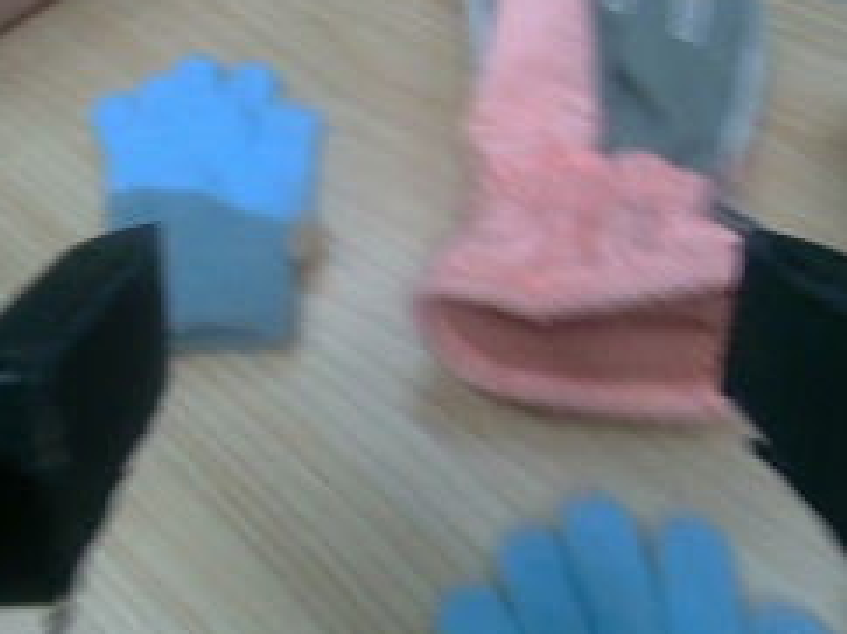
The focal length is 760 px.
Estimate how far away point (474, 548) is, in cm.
19.8
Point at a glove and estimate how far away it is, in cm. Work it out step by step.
Location: (208, 141)
Endpoints: (106, 203), (309, 203)
Size in pixels = 309 - 106 = 203 px
Real size ≈ 7.1 cm
Distance from the camera = focal length · real size / size in pixels = 760 · 7.1 / 203 = 26.6 cm
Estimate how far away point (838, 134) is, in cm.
27.5
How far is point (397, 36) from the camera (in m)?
0.323
